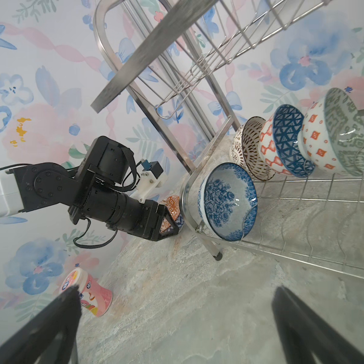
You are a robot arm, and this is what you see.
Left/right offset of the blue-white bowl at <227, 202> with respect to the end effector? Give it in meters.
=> 0.098 right
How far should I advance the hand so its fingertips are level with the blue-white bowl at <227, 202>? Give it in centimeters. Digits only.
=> 26.2
